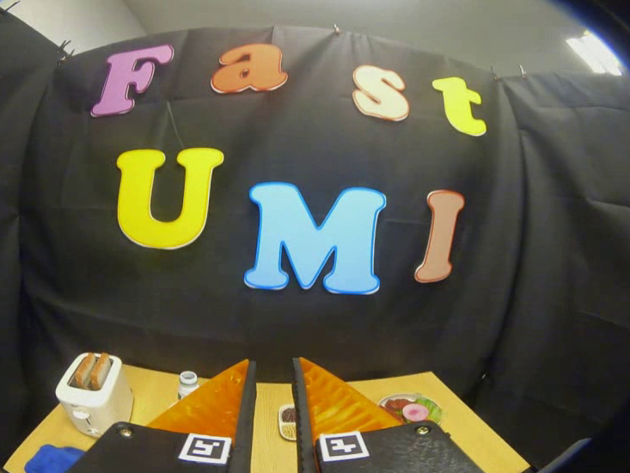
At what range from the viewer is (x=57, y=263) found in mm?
526

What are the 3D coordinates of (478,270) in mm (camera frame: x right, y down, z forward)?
(538, 119, 781)

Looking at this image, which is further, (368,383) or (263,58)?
(368,383)

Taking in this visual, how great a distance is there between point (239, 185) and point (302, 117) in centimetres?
24.8

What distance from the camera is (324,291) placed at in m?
0.689

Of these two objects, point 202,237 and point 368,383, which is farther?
point 368,383

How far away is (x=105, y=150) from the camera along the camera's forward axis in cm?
52.9

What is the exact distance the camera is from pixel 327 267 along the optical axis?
0.675 m

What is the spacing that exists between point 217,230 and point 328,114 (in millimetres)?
427

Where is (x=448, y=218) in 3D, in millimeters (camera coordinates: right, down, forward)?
(383, -62, 726)

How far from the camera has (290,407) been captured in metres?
0.608

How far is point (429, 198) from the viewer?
2.310ft

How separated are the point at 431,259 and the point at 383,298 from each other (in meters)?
0.188

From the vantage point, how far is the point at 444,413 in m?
0.610

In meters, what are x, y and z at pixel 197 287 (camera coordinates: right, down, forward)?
(-0.285, 0.143, 0.622)

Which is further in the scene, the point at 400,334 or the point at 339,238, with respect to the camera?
the point at 400,334

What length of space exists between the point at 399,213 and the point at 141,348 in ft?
2.734

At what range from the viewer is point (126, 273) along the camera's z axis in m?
0.580

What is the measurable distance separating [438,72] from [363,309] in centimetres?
88.5

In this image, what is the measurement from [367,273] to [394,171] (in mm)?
304

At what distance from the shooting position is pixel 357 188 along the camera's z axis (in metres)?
0.657
